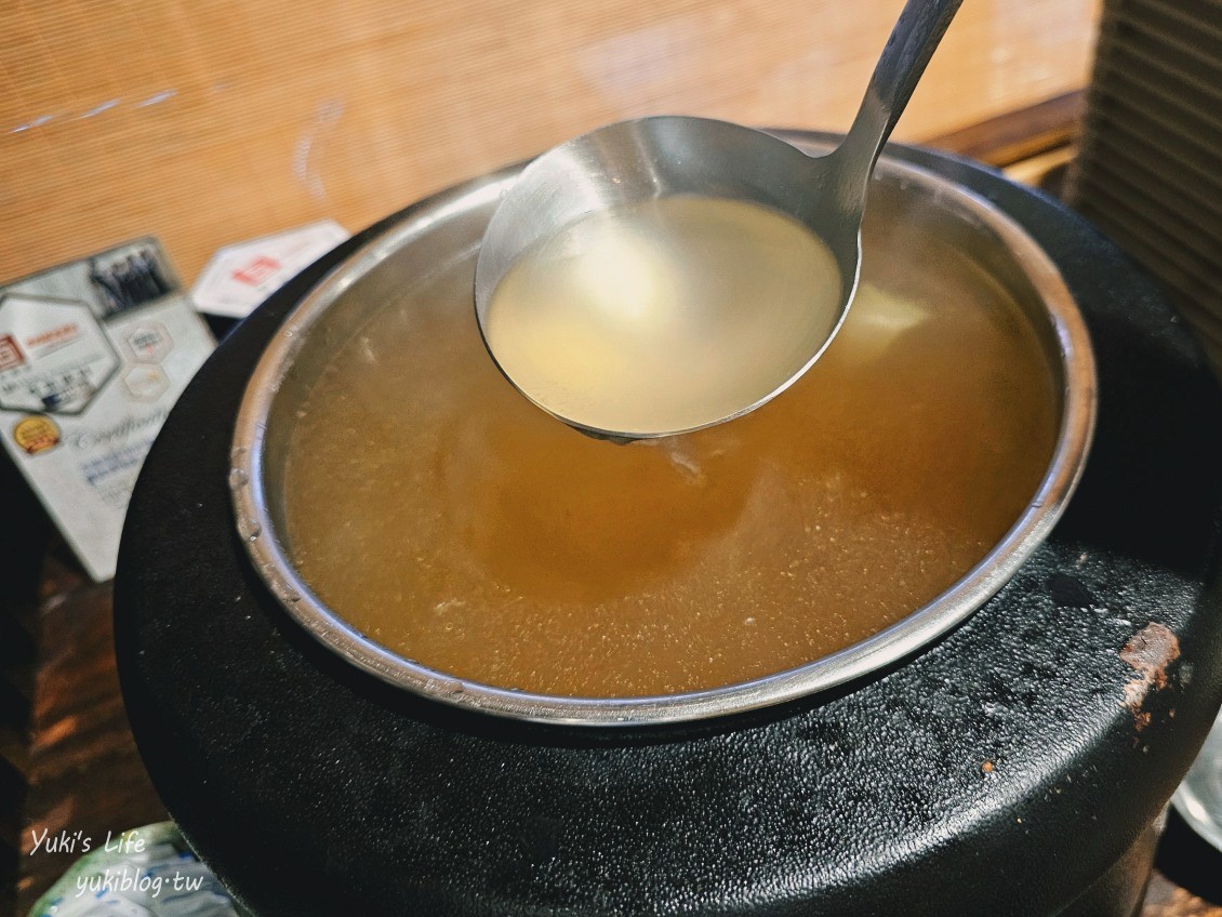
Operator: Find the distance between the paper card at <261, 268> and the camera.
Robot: It's roughly 0.651 metres from the lens.
